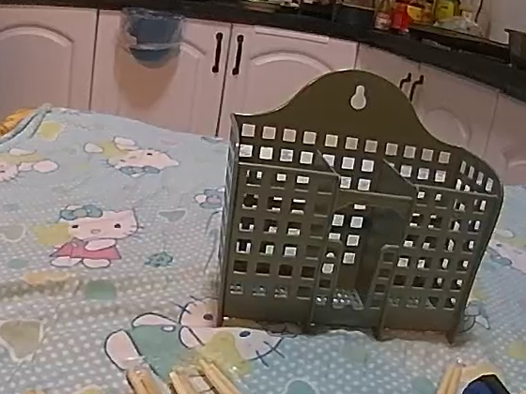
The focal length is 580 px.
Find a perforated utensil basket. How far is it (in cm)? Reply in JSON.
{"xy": [358, 219], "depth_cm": 37.9}
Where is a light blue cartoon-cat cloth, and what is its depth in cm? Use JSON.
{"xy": [55, 261], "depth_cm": 40.6}
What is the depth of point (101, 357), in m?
0.313
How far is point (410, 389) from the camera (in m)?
0.317
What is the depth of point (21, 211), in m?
0.479
